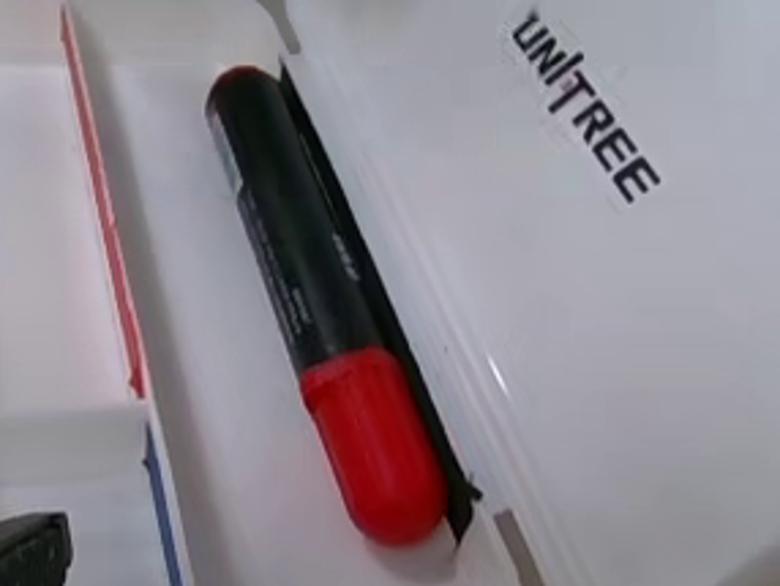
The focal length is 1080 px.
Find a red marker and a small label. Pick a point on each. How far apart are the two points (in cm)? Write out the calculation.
Red marker: pixel (355, 391), depth ≈ 18.4 cm
Small label: pixel (574, 102), depth ≈ 18.6 cm
Difference in the image plane ≈ 6.3 cm
Depth difference = 18.6 - 18.4 = 0.2 cm
Straight-line distance = √(difference in the image plane² + depth difference²) = √(6.3² + 0.2²) = 6.3 cm
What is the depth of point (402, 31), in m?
0.228
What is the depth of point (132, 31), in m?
0.258
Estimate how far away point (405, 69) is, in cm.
22.5
